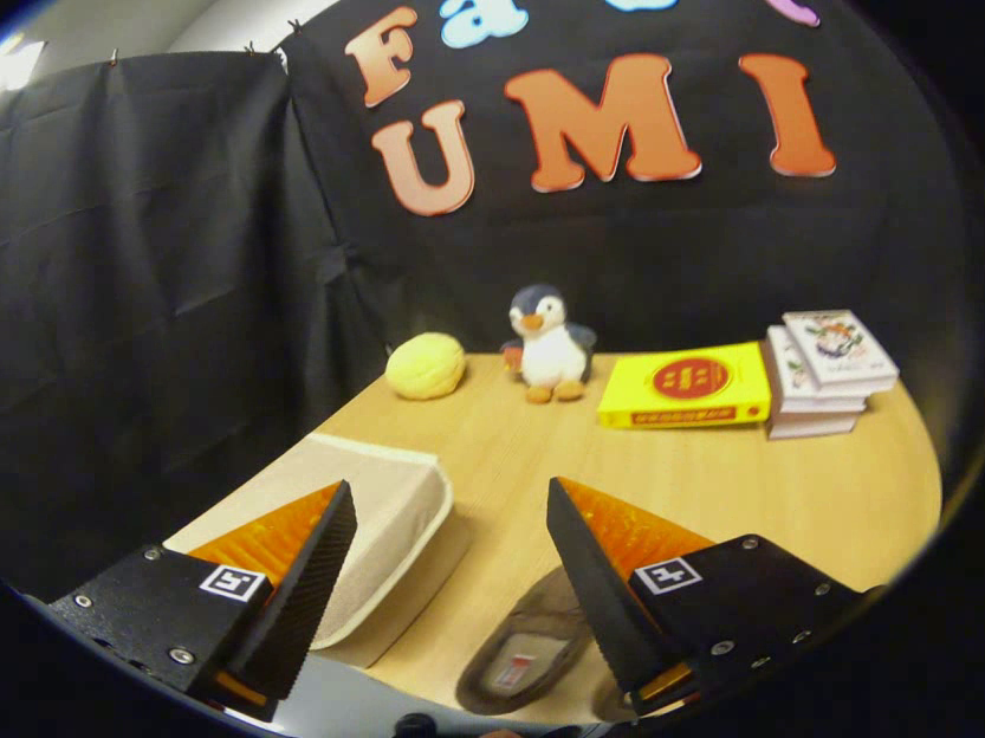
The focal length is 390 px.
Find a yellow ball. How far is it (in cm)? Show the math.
Location: (425, 366)
Opposite edges: (389, 386), (462, 350)
Size in pixels = √((462 - 389)² + (386 - 350)²) = 81 px
Real size ≈ 17.4 cm
Distance = focal length × real size / size in pixels = 390 × 17.4 / 81 = 83.8 cm
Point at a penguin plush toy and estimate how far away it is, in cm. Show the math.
Location: (551, 345)
Opposite edges: (516, 340), (591, 351)
Size in pixels = √((591 - 516)² + (351 - 340)²) = 76 px
Real size ≈ 14.4 cm
Distance = focal length × real size / size in pixels = 390 × 14.4 / 76 = 73.9 cm
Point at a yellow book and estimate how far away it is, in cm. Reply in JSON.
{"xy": [686, 384], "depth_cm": 52.0}
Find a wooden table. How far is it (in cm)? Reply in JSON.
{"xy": [743, 478], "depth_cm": 35.8}
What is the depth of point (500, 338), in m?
1.054
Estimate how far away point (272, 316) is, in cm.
109.3
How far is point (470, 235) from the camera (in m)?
0.966
